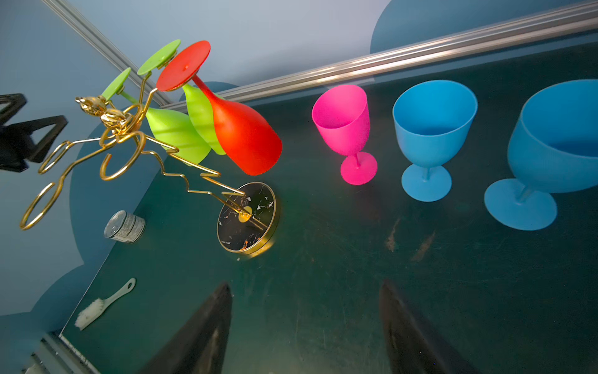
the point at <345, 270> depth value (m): 0.35
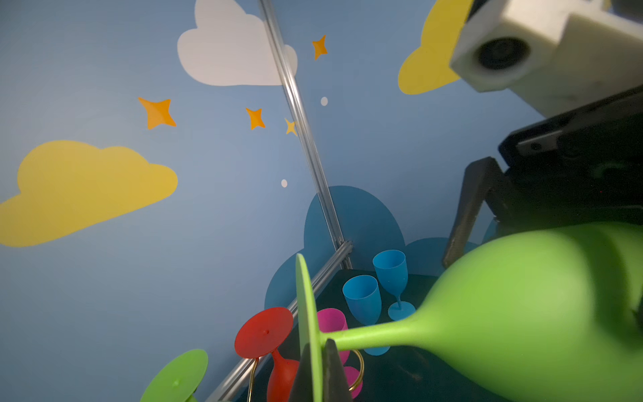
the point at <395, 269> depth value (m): 0.54
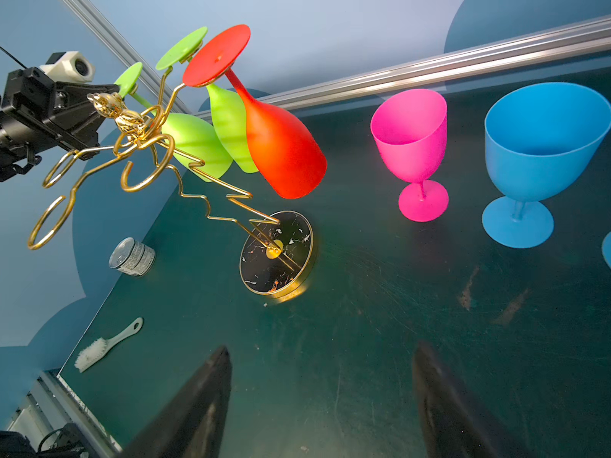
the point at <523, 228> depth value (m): 0.32
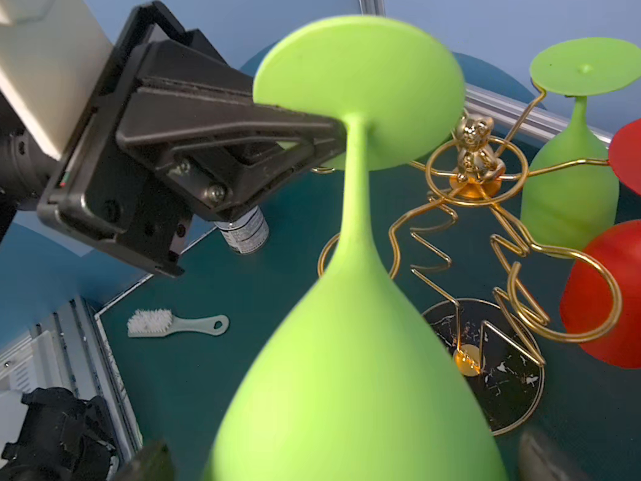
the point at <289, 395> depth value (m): 0.08
